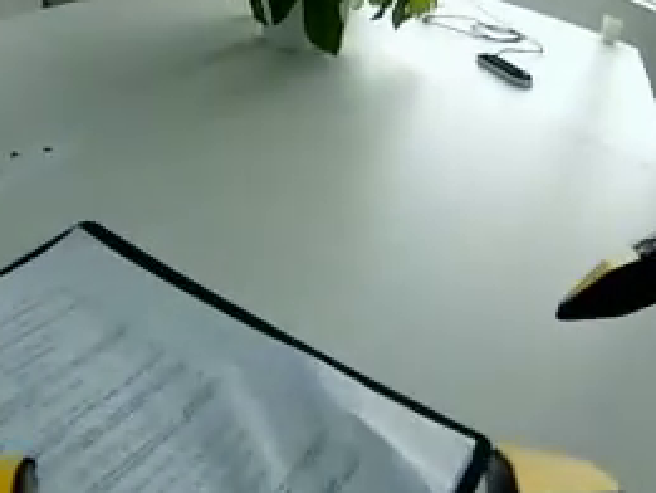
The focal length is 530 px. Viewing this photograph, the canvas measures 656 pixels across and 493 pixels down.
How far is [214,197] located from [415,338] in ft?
0.66

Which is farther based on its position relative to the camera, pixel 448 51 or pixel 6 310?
pixel 448 51

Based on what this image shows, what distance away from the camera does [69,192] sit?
0.40 meters

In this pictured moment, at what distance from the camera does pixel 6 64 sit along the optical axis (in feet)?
2.09

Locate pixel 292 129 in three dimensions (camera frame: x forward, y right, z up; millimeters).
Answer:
(548, -36, 123)

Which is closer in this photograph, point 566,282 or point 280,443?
point 280,443

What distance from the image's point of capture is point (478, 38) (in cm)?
105.4

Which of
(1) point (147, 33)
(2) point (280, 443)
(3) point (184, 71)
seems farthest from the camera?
(1) point (147, 33)

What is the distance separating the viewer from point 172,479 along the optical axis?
21.9 centimetres

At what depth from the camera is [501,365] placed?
1.048ft

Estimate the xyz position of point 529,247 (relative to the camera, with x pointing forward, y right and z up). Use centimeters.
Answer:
(43.0, 17.2, -0.2)

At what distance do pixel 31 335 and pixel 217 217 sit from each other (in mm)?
176

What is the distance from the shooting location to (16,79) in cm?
59.4

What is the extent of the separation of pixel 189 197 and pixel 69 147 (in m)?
0.15

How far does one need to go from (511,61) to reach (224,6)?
0.59m

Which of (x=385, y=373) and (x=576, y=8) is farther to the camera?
(x=576, y=8)

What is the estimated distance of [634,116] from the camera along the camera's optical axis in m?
0.80

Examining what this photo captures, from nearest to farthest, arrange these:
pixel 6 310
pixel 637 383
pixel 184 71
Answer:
1. pixel 6 310
2. pixel 637 383
3. pixel 184 71

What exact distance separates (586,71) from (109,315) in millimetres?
1070

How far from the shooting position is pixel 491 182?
1.682 feet

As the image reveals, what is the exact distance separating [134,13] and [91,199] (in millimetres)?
677

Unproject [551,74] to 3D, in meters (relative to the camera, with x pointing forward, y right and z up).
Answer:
(0.916, 0.437, 0.320)

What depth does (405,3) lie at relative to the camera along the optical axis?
2.592ft
